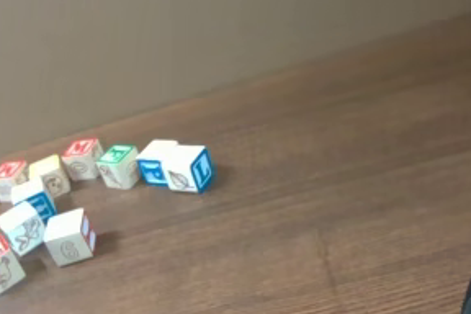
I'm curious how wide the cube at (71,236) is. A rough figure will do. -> 37 mm
